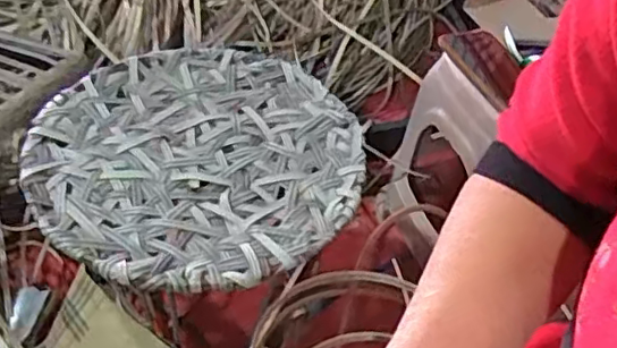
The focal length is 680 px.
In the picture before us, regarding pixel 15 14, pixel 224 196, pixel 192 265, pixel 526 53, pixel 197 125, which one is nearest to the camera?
pixel 192 265

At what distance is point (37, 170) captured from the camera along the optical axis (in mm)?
681

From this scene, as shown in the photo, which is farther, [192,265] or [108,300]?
[108,300]

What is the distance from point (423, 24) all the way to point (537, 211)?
878 millimetres

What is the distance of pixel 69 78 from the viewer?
864 mm

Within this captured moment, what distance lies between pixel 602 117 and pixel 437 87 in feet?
1.933

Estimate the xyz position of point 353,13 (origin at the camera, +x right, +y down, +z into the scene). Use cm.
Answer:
(7.7, -27.6, 116.7)

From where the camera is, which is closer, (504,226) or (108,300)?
(504,226)

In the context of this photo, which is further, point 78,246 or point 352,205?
point 352,205

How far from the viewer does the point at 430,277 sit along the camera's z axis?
0.352 meters

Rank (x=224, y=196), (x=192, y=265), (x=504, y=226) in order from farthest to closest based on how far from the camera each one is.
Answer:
(x=224, y=196) > (x=192, y=265) > (x=504, y=226)

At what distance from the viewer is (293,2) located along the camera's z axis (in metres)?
1.147

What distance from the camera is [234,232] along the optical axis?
0.653 m

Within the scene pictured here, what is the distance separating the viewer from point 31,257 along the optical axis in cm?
95.4

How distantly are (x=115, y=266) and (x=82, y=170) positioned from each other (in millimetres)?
138

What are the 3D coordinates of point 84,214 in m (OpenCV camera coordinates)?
(-0.215, 0.039, 0.655)

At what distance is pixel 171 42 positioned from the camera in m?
1.072

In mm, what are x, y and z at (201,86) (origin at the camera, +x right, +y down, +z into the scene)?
(-126, -102, 800)

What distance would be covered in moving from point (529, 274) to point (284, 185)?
38.2cm

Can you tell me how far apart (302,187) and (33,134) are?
0.939 ft

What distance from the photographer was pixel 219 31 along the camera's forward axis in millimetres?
1047

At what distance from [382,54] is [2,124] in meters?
0.619

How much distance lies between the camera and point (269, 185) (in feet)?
2.309
